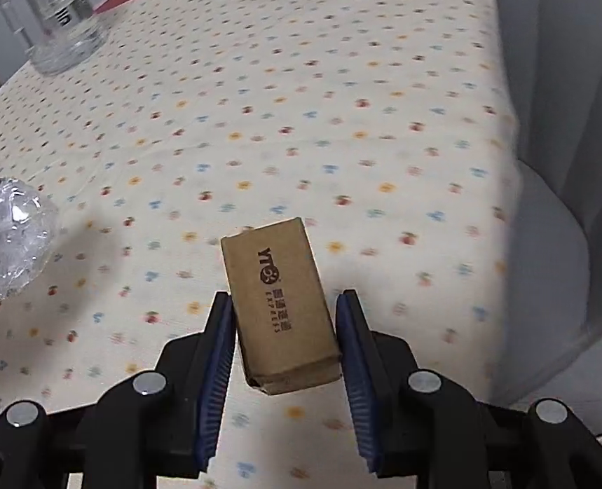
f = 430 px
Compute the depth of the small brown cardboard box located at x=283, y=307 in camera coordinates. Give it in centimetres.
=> 11.8 centimetres or so.
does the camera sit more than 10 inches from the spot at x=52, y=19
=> Yes.
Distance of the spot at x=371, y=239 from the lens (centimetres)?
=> The camera is 22.1 centimetres from the spot at x=371, y=239.
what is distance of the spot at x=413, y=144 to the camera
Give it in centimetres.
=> Estimated at 25.2 centimetres.
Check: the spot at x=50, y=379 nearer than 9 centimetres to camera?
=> No.
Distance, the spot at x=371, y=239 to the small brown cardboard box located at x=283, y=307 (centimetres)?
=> roughly 11.3 centimetres
